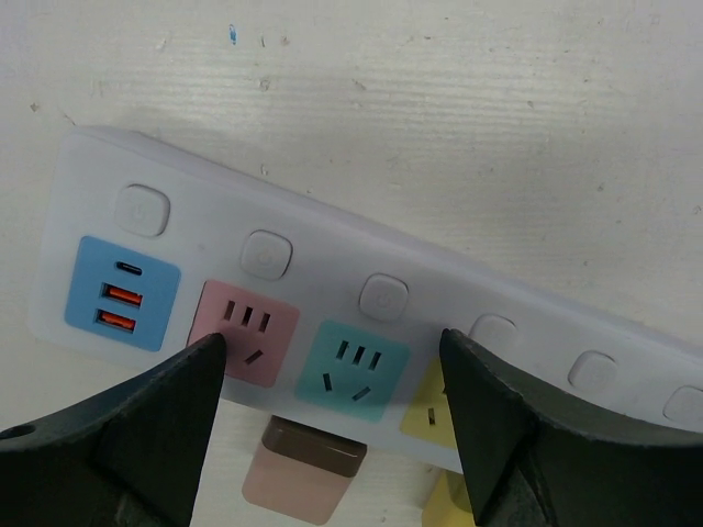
**Depth of the spot at 4,355 from the viewer?
a: 10 centimetres b: 18 centimetres**
b

**Where along the depth axis is the spot at 261,217, counting from the camera?
a: 7 centimetres b: 13 centimetres**
b

**What is the depth value of the spot at 554,203?
a: 17 centimetres b: 9 centimetres**
a

**The spot at 34,266 or the spot at 85,474: which one is nearer the camera?
a: the spot at 85,474 b: the spot at 34,266**
a

**distance camera the spot at 473,198
a: 10 centimetres b: 16 centimetres**
b

**Distance of the spot at 160,483 from the lens?
a: 14 centimetres b: 9 centimetres**
b

**Distance from the spot at 34,266 to the spot at 554,203?
a: 21 centimetres b: 33 centimetres**
a

